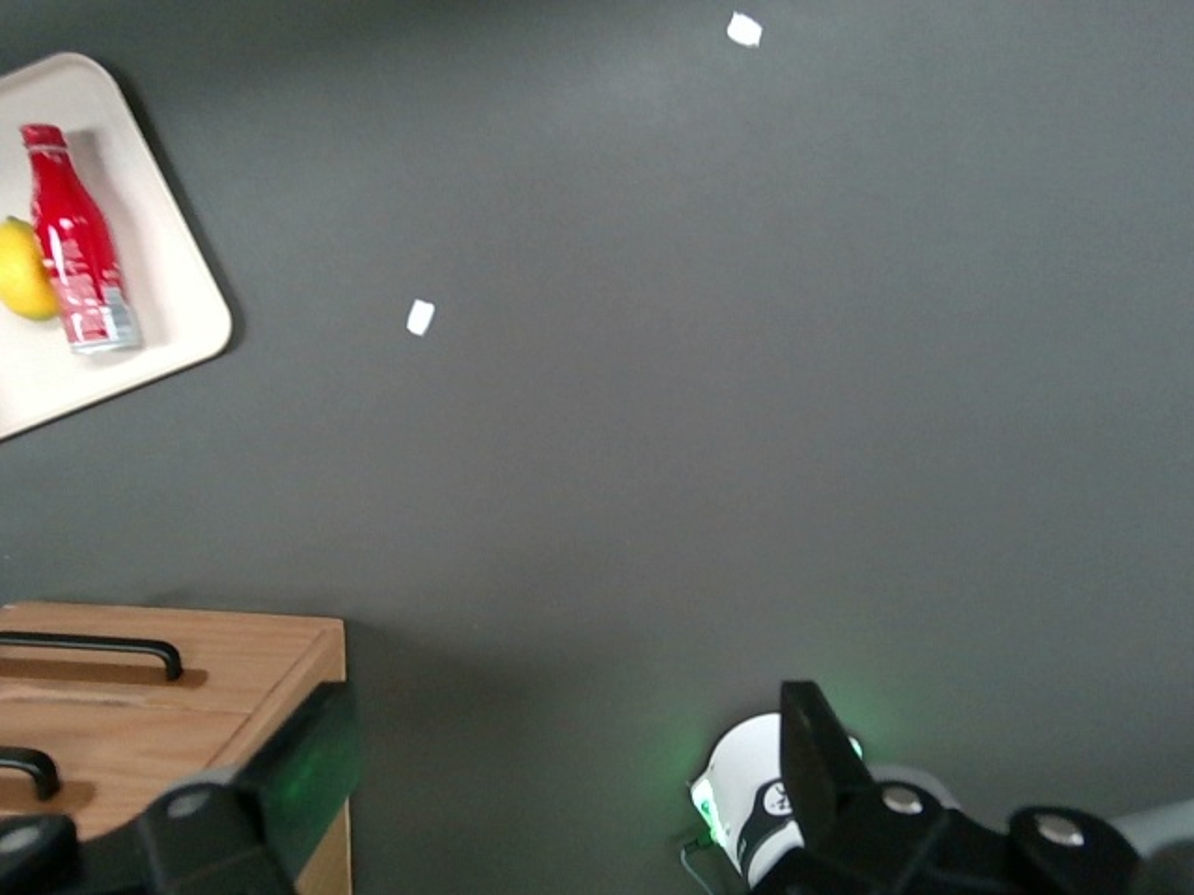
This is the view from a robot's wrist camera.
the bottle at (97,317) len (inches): 7.4
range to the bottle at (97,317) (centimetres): 60.5
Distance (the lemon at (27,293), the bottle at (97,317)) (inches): 2.3
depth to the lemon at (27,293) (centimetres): 59.9
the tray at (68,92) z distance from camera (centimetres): 60.8
